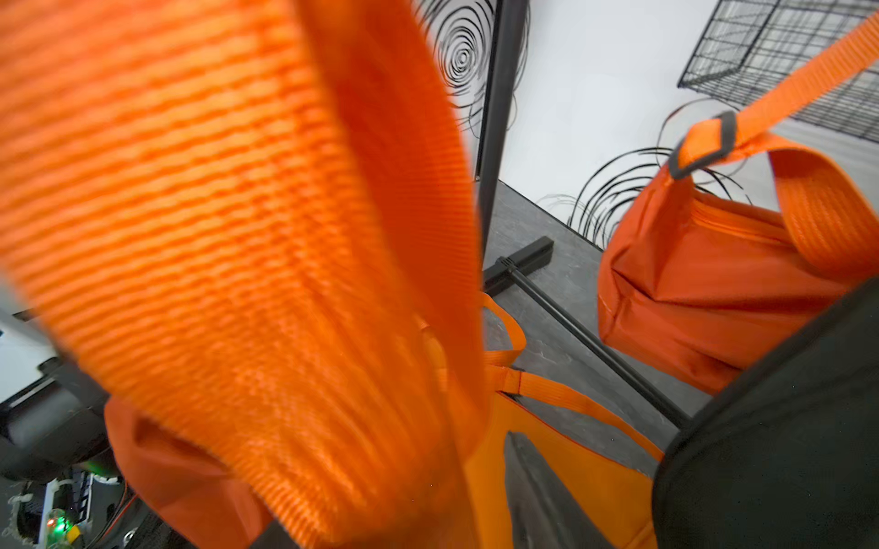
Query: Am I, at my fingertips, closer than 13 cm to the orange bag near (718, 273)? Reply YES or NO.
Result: NO
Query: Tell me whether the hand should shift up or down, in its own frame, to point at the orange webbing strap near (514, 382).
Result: down
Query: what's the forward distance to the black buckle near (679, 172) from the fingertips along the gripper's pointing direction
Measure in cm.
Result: 11
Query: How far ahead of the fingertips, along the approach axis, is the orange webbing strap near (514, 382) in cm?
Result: 22
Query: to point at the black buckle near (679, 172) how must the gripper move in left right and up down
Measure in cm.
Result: 14 right; 6 up
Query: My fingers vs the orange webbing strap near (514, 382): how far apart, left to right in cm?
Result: 10 right
